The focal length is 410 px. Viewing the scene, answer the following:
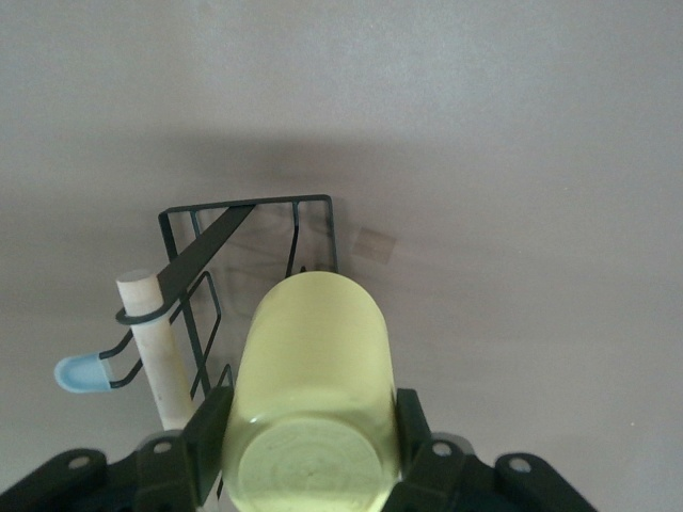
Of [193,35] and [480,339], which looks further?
[480,339]

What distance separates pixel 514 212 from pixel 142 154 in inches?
11.08

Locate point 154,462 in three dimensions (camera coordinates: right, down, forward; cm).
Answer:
(-5.0, 5.4, 10.8)

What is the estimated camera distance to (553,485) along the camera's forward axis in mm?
97

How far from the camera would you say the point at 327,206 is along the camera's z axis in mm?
314

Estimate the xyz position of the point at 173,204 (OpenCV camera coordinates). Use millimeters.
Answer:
(-131, -41, 315)

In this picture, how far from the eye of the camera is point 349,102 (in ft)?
0.942

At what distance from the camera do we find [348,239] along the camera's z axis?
323 mm

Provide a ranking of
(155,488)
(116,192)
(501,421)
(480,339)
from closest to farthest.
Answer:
1. (155,488)
2. (116,192)
3. (480,339)
4. (501,421)

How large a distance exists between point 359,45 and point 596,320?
289mm

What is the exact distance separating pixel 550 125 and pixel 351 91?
14.2 cm

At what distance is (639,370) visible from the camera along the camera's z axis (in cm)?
36.1

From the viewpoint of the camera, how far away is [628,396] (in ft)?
1.216

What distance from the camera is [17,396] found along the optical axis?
38.1 cm

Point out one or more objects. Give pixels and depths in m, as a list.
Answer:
- yellow cup (313, 389): 0.126 m
- rack (240, 277): 0.336 m

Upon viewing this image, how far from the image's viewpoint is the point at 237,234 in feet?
1.058

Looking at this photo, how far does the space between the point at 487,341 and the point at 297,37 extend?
279 millimetres

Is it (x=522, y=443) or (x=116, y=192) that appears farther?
(x=522, y=443)
